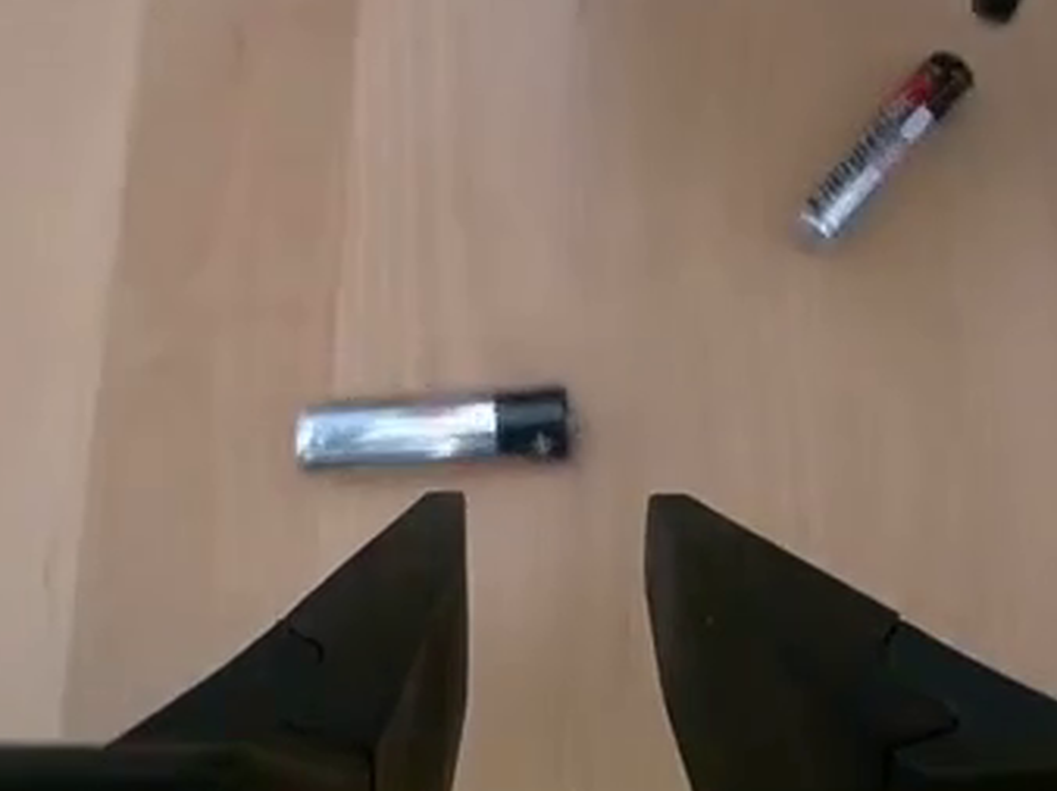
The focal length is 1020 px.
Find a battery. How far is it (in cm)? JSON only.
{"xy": [936, 85], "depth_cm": 19.0}
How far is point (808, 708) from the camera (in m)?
0.07
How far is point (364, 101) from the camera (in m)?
0.21
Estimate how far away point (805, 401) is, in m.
0.18
